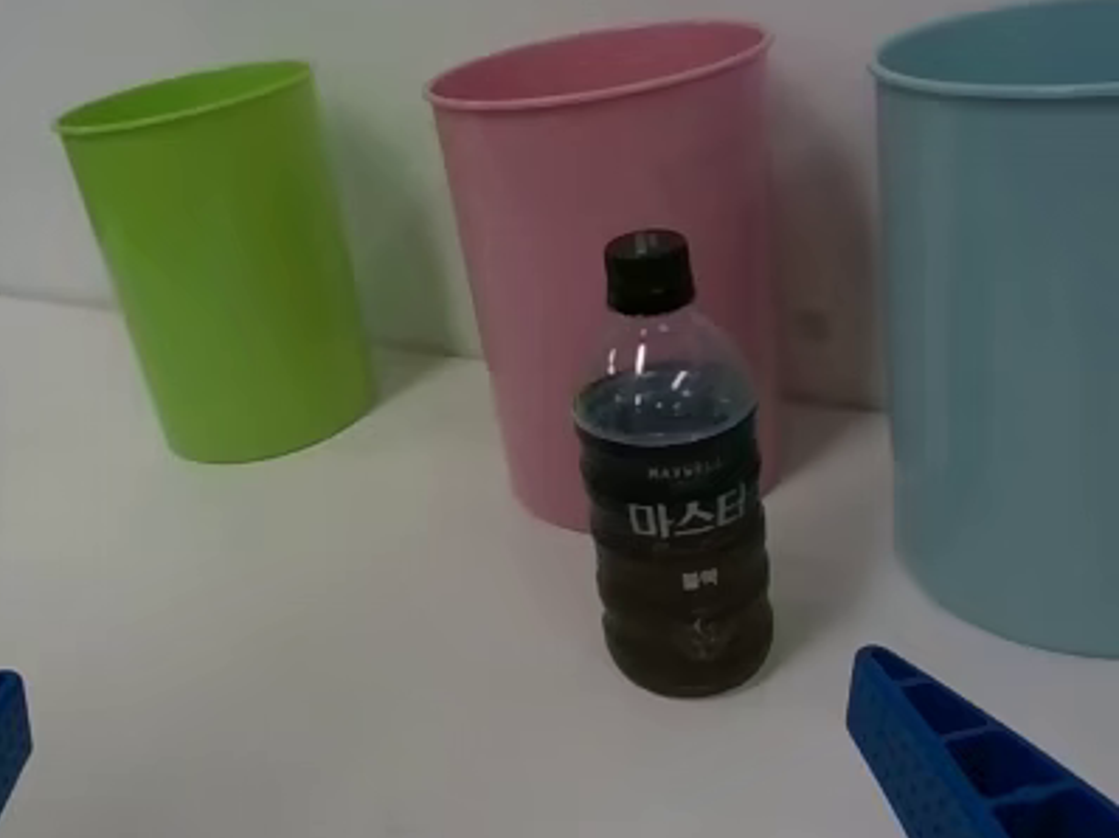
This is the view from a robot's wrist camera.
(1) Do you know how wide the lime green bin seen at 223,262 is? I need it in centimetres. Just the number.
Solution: 14.8
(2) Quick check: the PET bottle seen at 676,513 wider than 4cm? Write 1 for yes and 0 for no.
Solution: 1
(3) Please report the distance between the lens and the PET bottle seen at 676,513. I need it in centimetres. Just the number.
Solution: 39.9
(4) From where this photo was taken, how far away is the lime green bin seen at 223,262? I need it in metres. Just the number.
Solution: 0.645
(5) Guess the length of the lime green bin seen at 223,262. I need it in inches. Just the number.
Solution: 10.7
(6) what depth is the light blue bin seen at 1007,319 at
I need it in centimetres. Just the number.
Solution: 38.1
